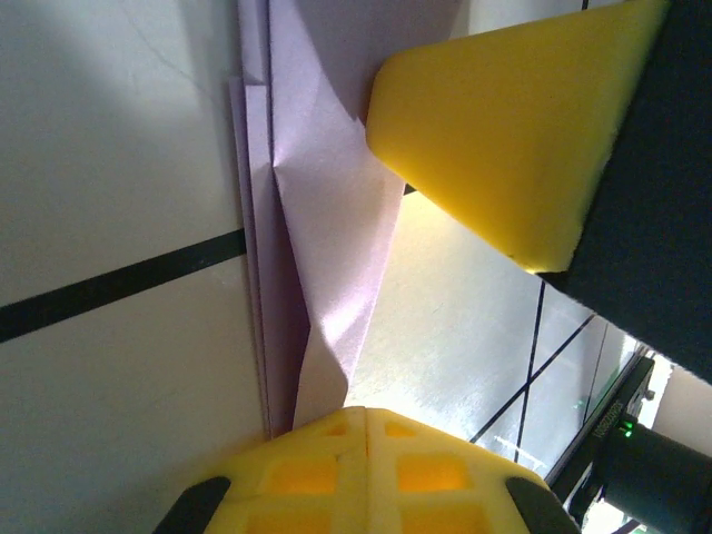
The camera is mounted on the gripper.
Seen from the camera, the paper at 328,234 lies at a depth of 7.7cm.
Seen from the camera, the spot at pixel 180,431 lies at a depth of 6.8cm.
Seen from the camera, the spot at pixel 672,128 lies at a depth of 4.6cm.
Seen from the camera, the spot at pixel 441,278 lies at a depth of 10.9cm.
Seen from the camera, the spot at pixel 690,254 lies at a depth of 4.7cm.
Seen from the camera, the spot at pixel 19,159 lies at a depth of 4.5cm.
